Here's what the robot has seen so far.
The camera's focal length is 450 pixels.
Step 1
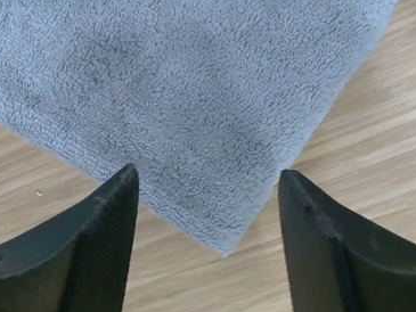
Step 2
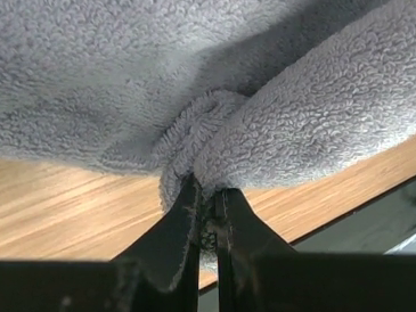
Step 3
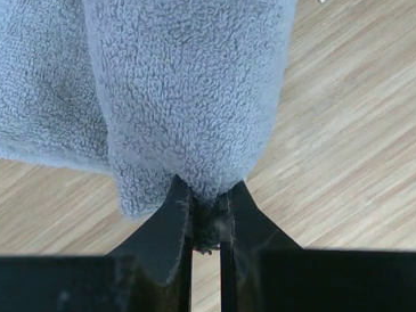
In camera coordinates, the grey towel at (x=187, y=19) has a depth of 12 centimeters.
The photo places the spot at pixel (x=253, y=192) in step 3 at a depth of 19 centimeters.
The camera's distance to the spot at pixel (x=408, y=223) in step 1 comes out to 18 centimeters.
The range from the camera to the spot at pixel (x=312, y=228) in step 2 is 30 centimeters.
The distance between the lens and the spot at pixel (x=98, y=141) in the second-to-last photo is 14 centimeters.
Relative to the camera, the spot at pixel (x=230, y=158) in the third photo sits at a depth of 13 centimeters.
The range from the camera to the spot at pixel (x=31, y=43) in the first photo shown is 17 centimeters.
